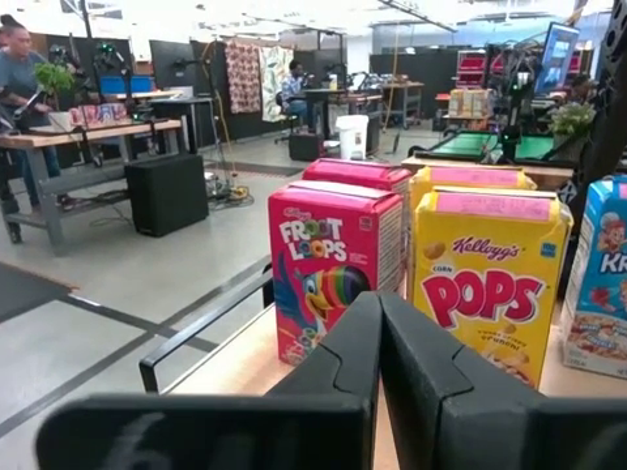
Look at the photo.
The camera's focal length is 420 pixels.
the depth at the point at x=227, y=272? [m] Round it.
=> 2.90 m
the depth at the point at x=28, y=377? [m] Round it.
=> 1.97 m
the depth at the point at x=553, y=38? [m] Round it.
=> 2.39 m
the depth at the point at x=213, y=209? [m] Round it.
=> 4.25 m
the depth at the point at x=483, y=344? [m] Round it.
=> 0.23 m
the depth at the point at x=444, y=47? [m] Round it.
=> 5.10 m
